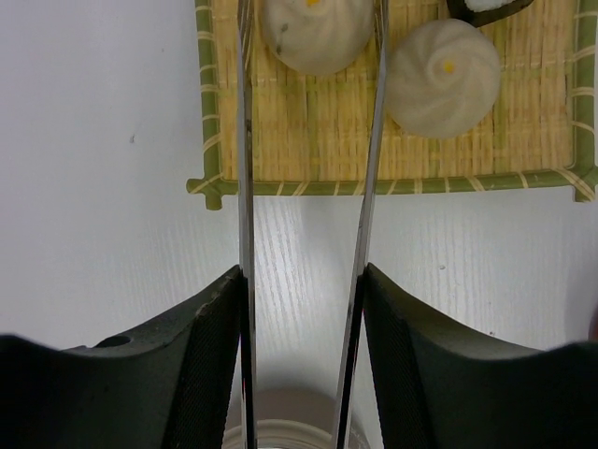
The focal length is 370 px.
- Tell me how far into the scene the spot at pixel (x=500, y=50) sits, measured from the camera. (Unit: millimetres) No need to be exact.
- Approximately 195 millimeters
- How much more remote from the camera is the spot at pixel (x=550, y=253) than the white bun at (x=318, y=32), in millimetres? No need to be exact.
- Approximately 40 millimeters
- Please give distance of the bamboo mat at (x=308, y=131) from the white bun at (x=318, y=32). (Unit: millimetres) No need to be exact.
- Approximately 53 millimeters
- What's the range from the camera to the bamboo mat at (x=308, y=131), in millimetres? No need to be exact.
- Approximately 214 millimeters
- So how far is the spot at pixel (x=211, y=317) from the spot at pixel (x=330, y=316), in millimetres? No need to be exact.
- Approximately 158 millimeters
- Please tell me whether the spot at pixel (x=129, y=78) or the spot at pixel (x=473, y=57) is farther from the camera.
- The spot at pixel (x=129, y=78)
